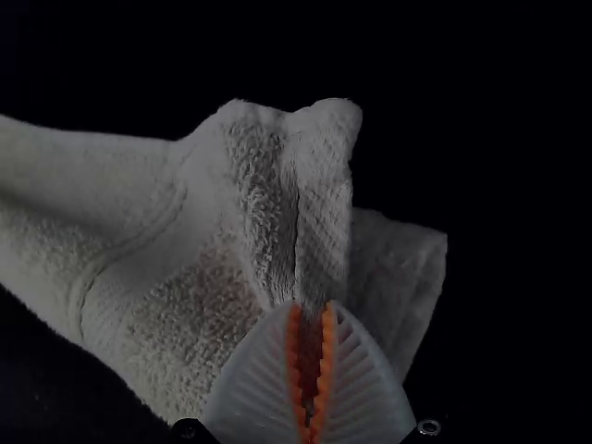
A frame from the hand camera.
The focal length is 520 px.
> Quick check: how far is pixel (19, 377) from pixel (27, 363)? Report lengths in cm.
1.3 centimetres
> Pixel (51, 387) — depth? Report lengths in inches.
9.0 inches
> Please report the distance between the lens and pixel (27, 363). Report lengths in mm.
240 millimetres
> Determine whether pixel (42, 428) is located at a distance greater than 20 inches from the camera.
no
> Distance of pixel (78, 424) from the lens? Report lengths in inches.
8.6 inches
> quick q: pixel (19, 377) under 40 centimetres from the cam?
yes
